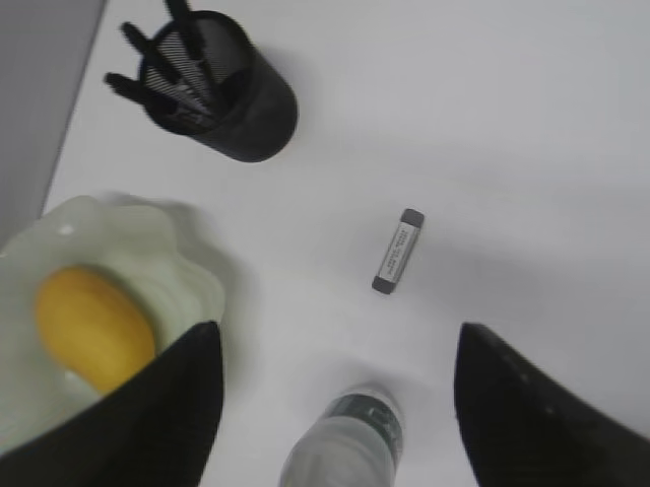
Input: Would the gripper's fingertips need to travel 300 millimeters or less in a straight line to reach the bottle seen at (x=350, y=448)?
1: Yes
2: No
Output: 1
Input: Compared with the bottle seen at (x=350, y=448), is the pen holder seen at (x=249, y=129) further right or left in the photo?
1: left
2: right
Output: 1
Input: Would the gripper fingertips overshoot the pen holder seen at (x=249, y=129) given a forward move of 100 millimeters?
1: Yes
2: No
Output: 2
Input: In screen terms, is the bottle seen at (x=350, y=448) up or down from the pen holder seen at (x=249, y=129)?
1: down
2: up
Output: 1
